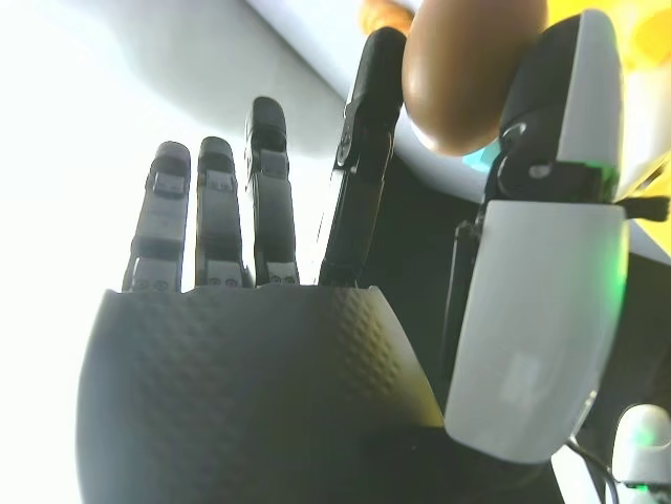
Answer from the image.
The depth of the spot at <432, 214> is 65.6 cm.
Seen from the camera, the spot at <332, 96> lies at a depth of 38.8 cm.
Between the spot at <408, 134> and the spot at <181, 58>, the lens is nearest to the spot at <181, 58>.
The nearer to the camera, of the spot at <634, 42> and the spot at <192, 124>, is the spot at <634, 42>.
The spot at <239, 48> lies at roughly 28.9 cm from the camera.
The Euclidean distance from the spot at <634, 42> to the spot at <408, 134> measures 31.2 cm.
